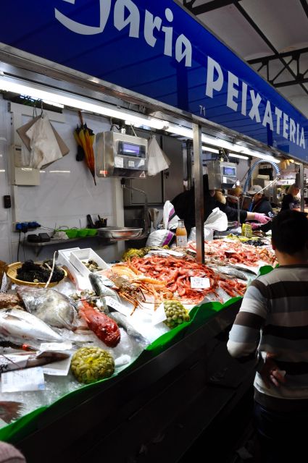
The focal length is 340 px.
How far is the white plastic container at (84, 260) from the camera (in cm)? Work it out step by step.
Endpoints: (70, 254), (108, 268)
Physical size ~ 33.2 cm
Size in the image = sqrt((108 - 70)**2 + (268 - 254)**2) = 40 px
Depth = focal length * physical size / size in the image = 340 * 33.2 / 40 = 282.2 cm
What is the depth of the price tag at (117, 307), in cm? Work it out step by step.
Endpoints: (104, 298), (130, 313)
Physical size ~ 17.7 cm
Size in the image = sqrt((130 - 104)**2 + (313 - 298)**2) = 30 px
Depth = focal length * physical size / size in the image = 340 * 17.7 / 30 = 200.6 cm
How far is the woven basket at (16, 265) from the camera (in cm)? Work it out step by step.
Endpoints: (5, 271), (66, 278)
Physical size ~ 39.6 cm
Size in the image = sqrt((66 - 5)**2 + (278 - 271)**2) = 61 px
Depth = focal length * physical size / size in the image = 340 * 39.6 / 61 = 220.7 cm
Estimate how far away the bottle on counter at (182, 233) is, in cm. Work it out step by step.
Endpoints: (181, 220), (181, 247)
Physical size ~ 31.0 cm
Size in the image = 247 - 220 = 27 px
Depth = focal length * physical size / size in the image = 340 * 31.0 / 27 = 390.4 cm
